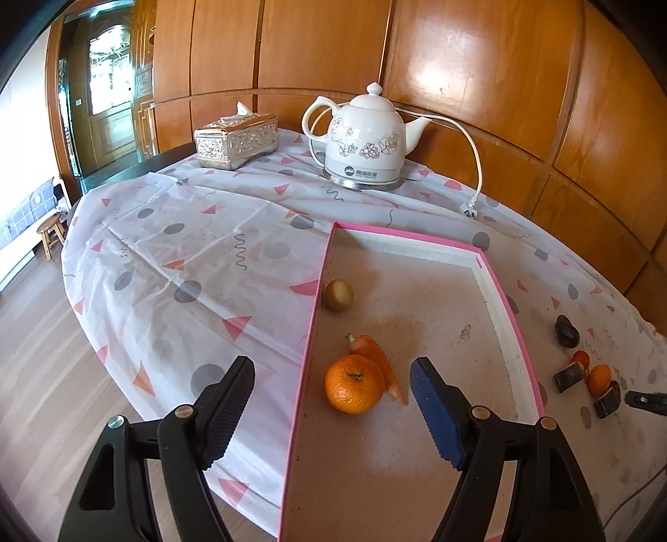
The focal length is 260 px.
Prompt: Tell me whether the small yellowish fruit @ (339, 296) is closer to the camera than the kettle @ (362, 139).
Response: Yes.

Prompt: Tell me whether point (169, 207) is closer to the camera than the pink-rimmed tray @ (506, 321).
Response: No.

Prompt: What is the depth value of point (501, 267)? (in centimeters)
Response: 31.1

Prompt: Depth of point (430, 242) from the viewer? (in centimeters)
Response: 28.3

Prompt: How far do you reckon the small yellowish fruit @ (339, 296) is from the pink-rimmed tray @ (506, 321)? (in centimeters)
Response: 16.8

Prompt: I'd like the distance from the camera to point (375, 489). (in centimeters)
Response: 12.5

